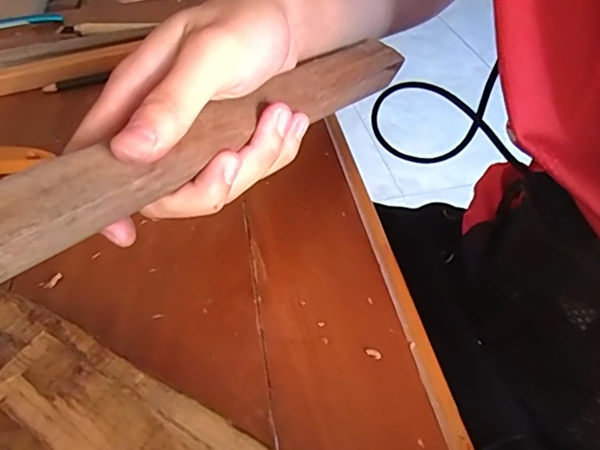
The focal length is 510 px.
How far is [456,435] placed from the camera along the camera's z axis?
0.216m

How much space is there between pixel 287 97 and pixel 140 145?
0.313ft

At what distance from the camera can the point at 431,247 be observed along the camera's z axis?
0.407m

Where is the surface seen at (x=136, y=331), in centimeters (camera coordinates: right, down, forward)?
(-8.1, 5.2, 24.8)

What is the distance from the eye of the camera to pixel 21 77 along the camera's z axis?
0.410 meters

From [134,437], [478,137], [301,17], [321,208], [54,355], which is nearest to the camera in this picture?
[134,437]

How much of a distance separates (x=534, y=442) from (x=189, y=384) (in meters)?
0.200

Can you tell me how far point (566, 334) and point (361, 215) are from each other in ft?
0.450

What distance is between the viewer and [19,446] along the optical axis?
0.170m

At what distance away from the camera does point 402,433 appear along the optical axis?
21.2 centimetres

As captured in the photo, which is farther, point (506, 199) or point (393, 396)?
point (506, 199)

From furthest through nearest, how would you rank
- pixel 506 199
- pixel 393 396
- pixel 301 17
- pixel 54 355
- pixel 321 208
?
pixel 506 199 > pixel 321 208 > pixel 301 17 > pixel 393 396 > pixel 54 355

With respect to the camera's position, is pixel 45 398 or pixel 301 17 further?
pixel 301 17

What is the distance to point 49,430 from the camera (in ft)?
0.576

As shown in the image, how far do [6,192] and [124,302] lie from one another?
0.108m

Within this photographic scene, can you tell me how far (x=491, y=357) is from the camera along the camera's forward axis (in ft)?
1.083

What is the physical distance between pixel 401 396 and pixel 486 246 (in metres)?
0.185

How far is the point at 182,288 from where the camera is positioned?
267 mm

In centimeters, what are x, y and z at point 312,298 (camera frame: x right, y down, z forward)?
(0.5, 3.6, 26.0)

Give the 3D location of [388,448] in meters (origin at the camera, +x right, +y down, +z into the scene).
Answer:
(0.034, 0.087, 0.208)

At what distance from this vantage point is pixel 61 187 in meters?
0.174

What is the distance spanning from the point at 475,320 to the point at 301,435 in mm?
174

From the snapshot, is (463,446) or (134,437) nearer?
(134,437)
